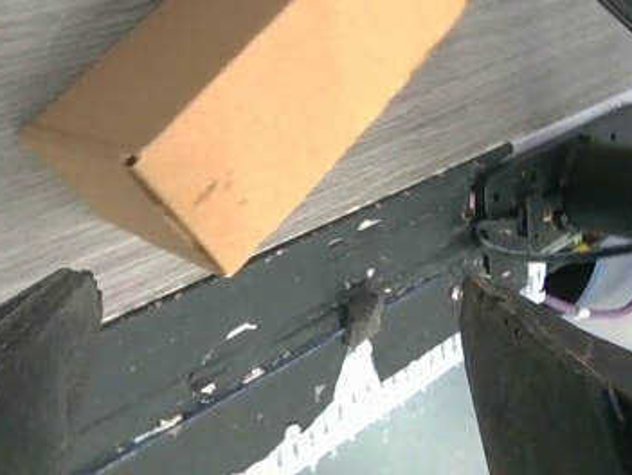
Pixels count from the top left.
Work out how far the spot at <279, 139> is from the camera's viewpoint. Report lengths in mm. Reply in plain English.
Along the camera's viewing axis, the spot at <279, 139> is 220 mm out.

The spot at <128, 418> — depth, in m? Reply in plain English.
The distance between the lens and the spot at <128, 418> is 0.314 m.

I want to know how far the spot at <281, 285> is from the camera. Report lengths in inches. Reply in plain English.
Seen from the camera, the spot at <281, 285> lies at a depth of 14.0 in.

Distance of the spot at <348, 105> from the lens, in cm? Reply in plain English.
The estimated depth of the spot at <348, 105> from the camera is 23.4 cm.

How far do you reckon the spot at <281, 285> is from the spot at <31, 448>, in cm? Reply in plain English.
Going straight from the spot at <281, 285> to the spot at <31, 448> covers 24.7 cm.

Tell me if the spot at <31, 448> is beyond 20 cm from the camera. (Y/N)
N

